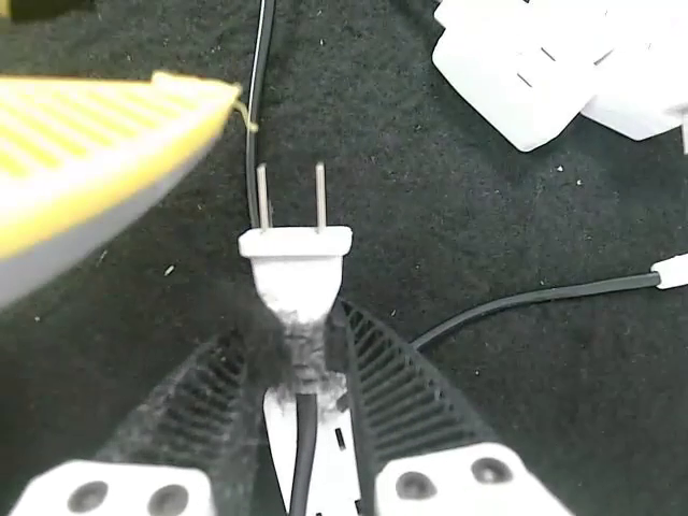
- From the two-prong plug at (296, 253), how far is the point at (402, 110), in cm?
- around 9 cm
- Find the depth of the two-prong plug at (296, 253). Report lengths in cm.
- around 11 cm
- Compare the point at (206, 434) with the point at (373, 335): which one is closer to the camera?
- the point at (206, 434)
- What distance separates the point at (468, 433) from the camera, in cm?
- around 8 cm
- Can you tell if the point at (173, 496) is closer to the camera than the point at (263, 108)? Reply YES or NO.
- YES
- Tell me the distance from the viewpoint to the point at (488, 53). Report lengths in cm.
- around 16 cm
